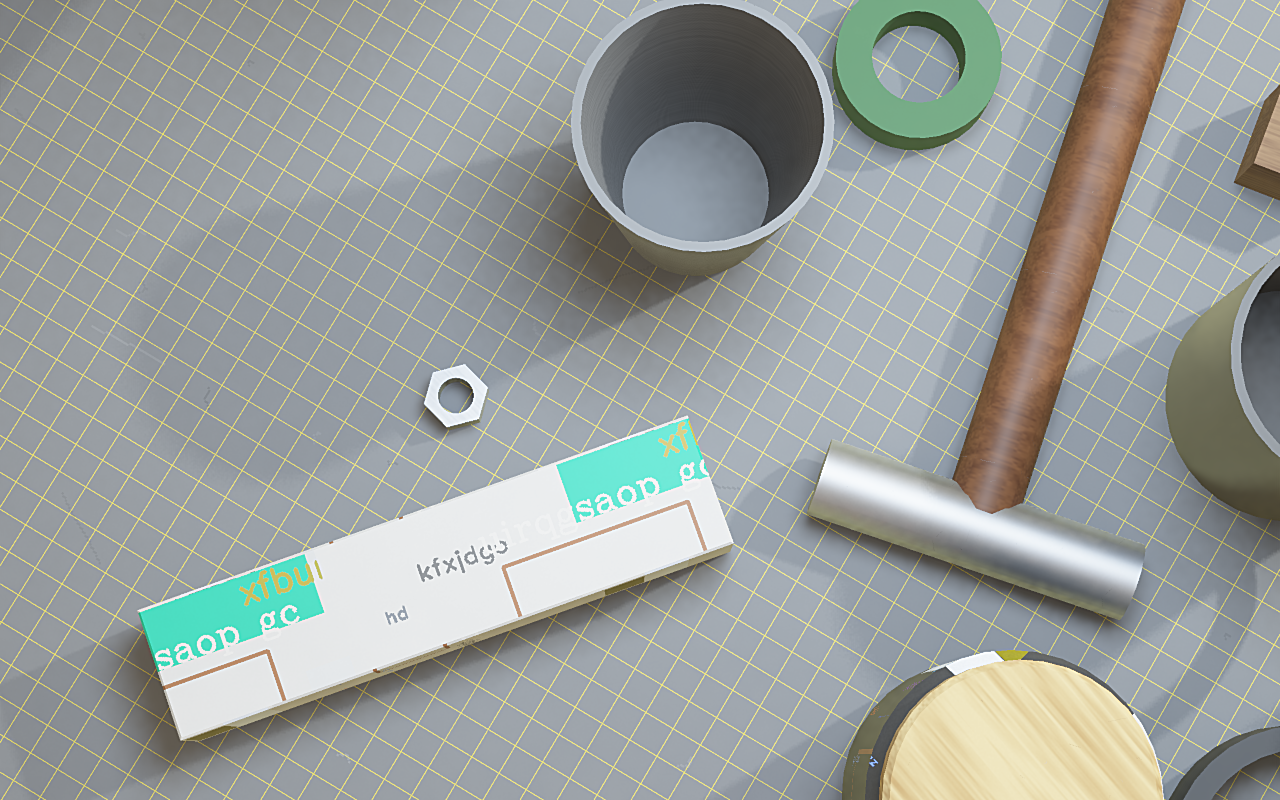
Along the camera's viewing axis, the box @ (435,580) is 88.6 cm out.
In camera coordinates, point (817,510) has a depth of 90.8 cm.
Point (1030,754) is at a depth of 79.8 cm.
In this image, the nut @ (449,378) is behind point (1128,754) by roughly 12.5 cm.
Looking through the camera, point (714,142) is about 94.0 cm away.
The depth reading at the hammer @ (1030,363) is 90.8 cm.
